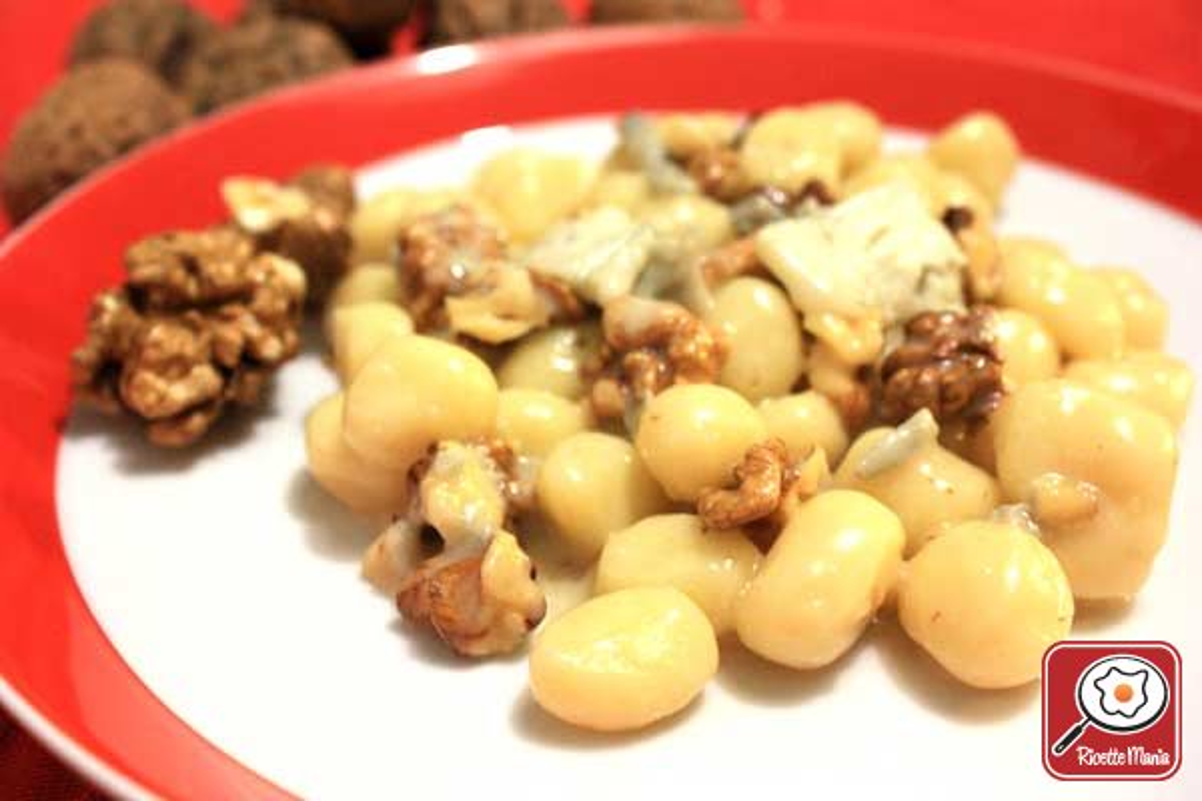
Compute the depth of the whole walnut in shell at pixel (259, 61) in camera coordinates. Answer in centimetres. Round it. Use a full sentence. Seen from the camera, the whole walnut in shell at pixel (259, 61) lies at a depth of 38cm.
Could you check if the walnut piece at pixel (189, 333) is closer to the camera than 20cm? No
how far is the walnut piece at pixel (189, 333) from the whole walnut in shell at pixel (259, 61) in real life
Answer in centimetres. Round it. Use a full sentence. The actual distance between the whole walnut in shell at pixel (259, 61) and the walnut piece at pixel (189, 333) is close to 10cm.
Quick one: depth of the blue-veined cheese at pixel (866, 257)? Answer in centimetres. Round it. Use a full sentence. Seen from the camera, the blue-veined cheese at pixel (866, 257) lies at a depth of 29cm.
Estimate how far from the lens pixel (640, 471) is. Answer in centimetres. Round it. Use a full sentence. Pixel (640, 471) is at a depth of 27cm.
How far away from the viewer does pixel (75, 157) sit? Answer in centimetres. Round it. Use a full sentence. In this image, the depth of pixel (75, 157) is roughly 35cm.
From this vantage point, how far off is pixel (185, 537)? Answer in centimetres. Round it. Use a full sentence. Pixel (185, 537) has a depth from the camera of 28cm.
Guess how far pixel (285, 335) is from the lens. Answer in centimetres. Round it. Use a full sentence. Seen from the camera, pixel (285, 335) lies at a depth of 30cm.
